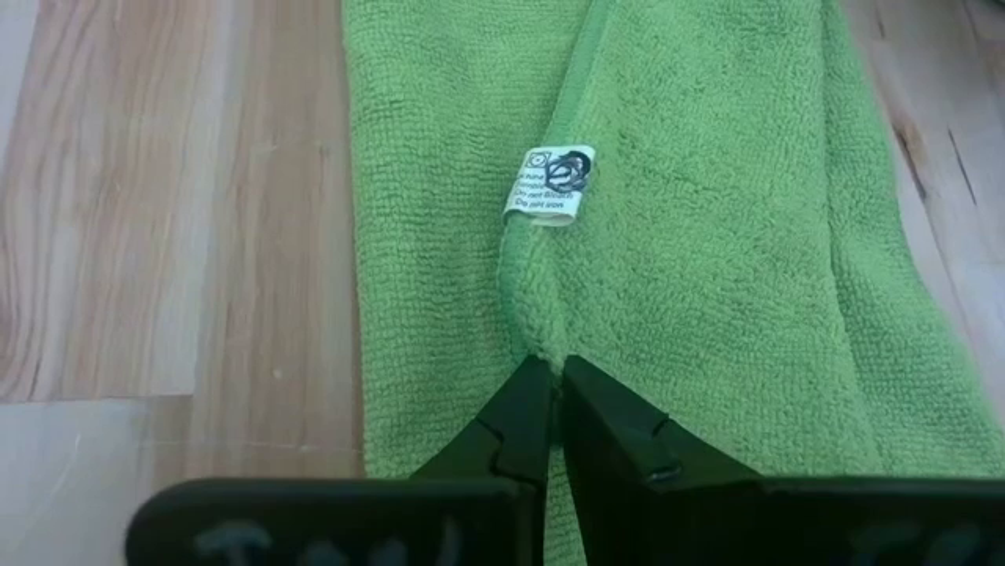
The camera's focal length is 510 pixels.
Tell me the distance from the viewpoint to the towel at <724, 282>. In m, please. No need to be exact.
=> ~0.13m
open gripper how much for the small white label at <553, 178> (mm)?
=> ~17mm
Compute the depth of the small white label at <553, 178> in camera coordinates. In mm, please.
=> ~126mm
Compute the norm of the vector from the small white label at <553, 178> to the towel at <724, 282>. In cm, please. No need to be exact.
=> ~5cm
